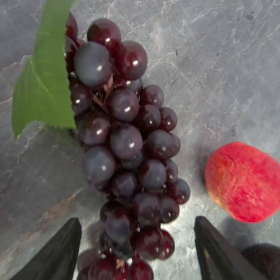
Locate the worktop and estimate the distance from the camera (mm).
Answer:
(271,72), 192 mm

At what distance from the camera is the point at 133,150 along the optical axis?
0.08 meters

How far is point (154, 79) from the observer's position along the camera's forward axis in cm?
14.5

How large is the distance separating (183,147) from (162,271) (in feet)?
0.34

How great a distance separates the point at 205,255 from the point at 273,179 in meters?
0.07

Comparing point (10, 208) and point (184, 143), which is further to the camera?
point (184, 143)

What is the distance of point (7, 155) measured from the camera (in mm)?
108

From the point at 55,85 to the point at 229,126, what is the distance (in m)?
0.17

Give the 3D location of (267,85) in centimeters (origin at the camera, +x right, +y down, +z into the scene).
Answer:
(14.8, -5.9, 18.9)

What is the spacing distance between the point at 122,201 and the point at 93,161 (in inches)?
1.46

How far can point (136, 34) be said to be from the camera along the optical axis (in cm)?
14.0

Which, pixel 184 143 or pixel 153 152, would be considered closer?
pixel 153 152

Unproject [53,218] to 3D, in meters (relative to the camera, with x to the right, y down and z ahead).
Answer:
(-0.065, 0.055, 0.116)

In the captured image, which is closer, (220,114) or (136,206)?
(136,206)

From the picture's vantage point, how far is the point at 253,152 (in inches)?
4.67

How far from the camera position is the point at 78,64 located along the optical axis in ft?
0.23

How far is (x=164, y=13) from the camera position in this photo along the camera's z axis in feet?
0.49

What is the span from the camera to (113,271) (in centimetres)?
10.6
